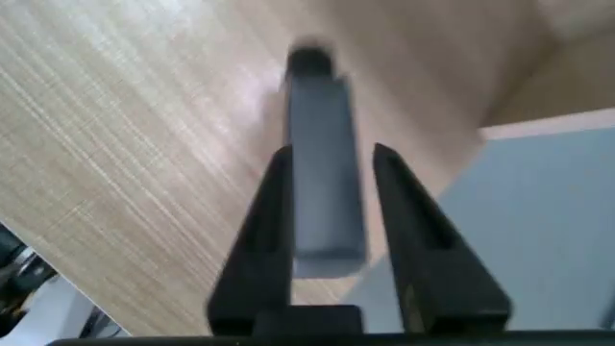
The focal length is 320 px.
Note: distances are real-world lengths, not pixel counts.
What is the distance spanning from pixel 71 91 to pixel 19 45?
40mm

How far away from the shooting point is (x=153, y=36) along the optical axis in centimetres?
22.8

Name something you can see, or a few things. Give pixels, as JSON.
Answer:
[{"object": "bottle", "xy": [325, 192]}]

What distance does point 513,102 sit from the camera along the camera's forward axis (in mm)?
308

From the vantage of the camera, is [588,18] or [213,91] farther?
[588,18]

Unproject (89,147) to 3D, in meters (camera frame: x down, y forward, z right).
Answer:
(-0.017, 0.218, -0.150)

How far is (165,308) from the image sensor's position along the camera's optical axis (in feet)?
0.763

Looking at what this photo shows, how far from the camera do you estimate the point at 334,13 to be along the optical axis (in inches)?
10.53

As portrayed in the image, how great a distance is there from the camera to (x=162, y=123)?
0.756 feet

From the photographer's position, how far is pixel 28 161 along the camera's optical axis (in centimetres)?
20.9

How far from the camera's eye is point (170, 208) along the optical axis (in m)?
0.233

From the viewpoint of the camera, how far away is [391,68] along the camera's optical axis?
283mm

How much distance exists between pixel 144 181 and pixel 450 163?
10.45 inches

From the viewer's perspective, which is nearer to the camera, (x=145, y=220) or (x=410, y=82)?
(x=145, y=220)

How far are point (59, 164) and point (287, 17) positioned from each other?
0.656 ft

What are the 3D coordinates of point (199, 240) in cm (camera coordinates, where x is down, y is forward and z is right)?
(5.2, 23.8, -8.1)

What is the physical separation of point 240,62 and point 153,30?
2.57 inches

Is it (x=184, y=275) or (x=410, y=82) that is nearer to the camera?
(x=184, y=275)
